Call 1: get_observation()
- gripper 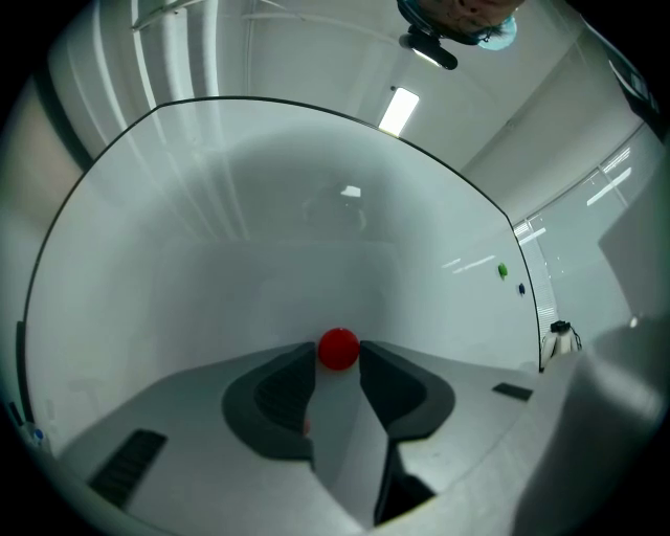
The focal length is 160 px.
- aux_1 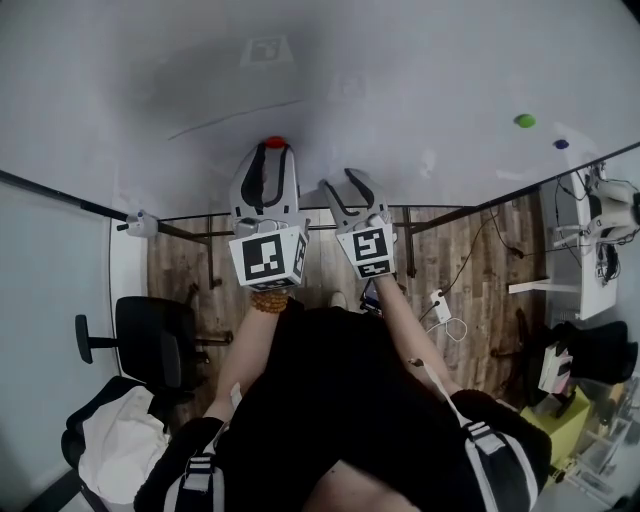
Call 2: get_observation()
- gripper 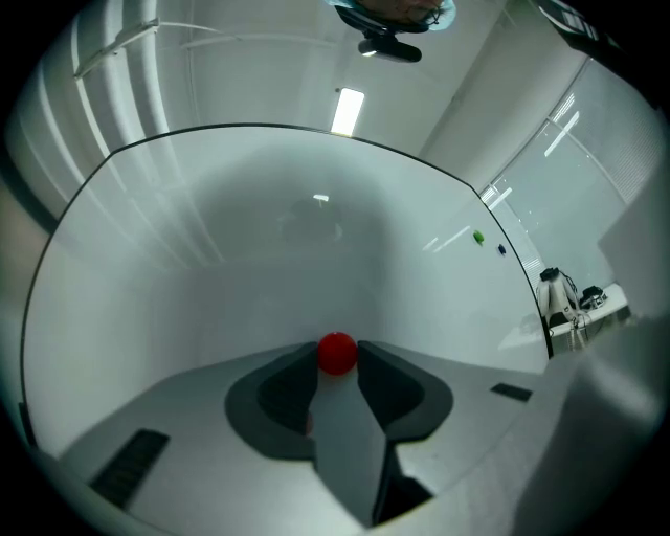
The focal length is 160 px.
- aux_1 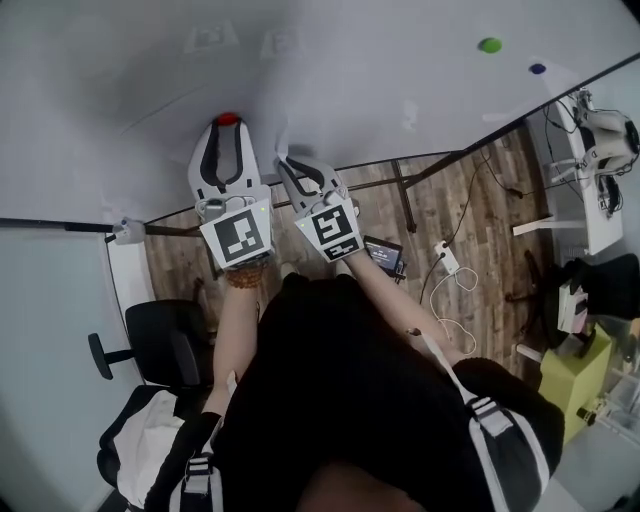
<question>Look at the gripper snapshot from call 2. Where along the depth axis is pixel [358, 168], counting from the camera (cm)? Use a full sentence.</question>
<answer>The camera depth at pixel [358, 168] is 24.1 cm.</answer>
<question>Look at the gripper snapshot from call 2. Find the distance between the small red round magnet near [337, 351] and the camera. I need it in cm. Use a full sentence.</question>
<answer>Measured from the camera, the small red round magnet near [337, 351] is 10.0 cm away.</answer>
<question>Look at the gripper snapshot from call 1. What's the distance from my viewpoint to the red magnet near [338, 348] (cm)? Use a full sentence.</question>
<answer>The camera's distance to the red magnet near [338, 348] comes out to 10.8 cm.</answer>
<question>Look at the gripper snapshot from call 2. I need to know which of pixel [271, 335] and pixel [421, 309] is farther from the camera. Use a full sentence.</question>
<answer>Between pixel [421, 309] and pixel [271, 335], the one that lies farther from the camera is pixel [421, 309].</answer>
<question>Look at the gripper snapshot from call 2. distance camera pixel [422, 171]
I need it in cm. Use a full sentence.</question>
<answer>By my estimate, pixel [422, 171] is 33.5 cm from the camera.</answer>
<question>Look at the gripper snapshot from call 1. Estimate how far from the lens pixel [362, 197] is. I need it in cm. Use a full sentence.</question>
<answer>From where the picture was taken, pixel [362, 197] is about 17.4 cm away.</answer>
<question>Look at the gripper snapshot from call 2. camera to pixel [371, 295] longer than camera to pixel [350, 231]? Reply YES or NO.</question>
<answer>NO</answer>
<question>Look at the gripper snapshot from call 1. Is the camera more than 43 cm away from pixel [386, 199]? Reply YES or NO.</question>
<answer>NO</answer>
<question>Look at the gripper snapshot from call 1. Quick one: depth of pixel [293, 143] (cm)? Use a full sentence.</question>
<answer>The estimated depth of pixel [293, 143] from the camera is 18.1 cm.</answer>
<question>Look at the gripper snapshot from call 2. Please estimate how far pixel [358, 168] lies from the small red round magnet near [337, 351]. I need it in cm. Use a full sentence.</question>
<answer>Pixel [358, 168] and the small red round magnet near [337, 351] are 26.9 cm apart.</answer>
